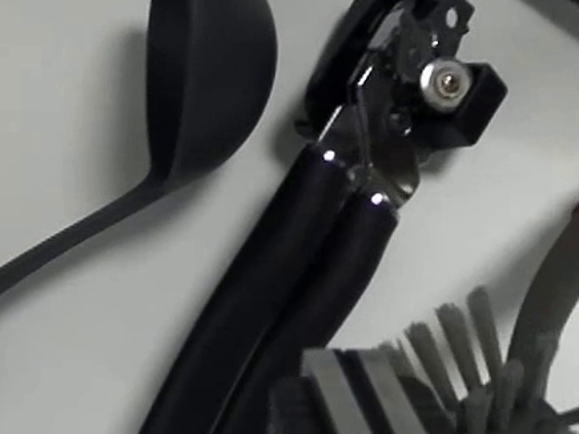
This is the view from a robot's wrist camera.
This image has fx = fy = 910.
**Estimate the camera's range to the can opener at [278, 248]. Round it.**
12 in.

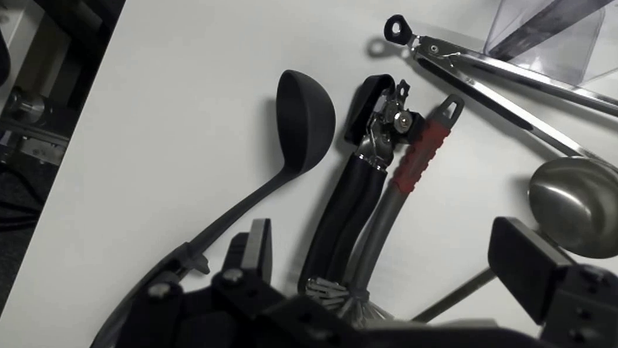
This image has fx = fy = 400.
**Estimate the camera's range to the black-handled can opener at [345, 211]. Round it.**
14 in.

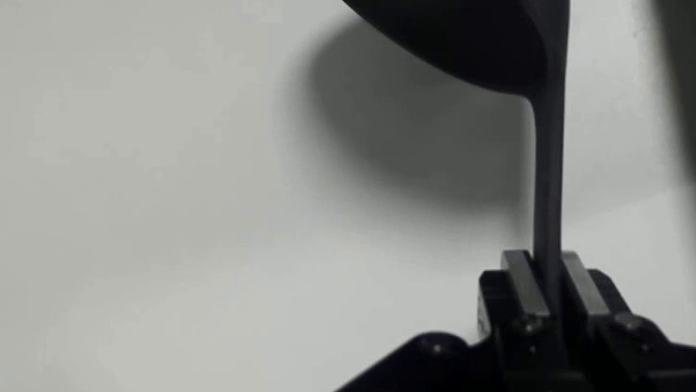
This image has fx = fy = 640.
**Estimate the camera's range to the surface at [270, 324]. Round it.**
8 in.

